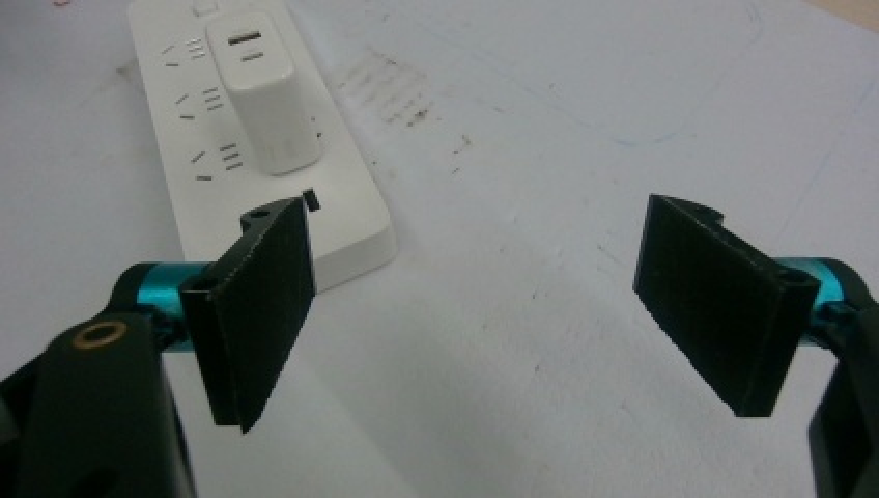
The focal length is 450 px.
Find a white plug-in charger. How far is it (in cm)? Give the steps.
Position in the image: (251, 57)
Edge pixels: (232, 105), (296, 76)
Size in the image = √((296 − 232)² + (105 − 76)²) = 70 px
Actual size ≈ 2.8 cm
Distance from the camera = focal length × actual size / size in the image = 450 × 2.8 / 70 = 18.0 cm
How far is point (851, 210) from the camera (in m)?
0.232
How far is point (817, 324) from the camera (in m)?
0.076
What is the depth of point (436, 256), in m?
0.219
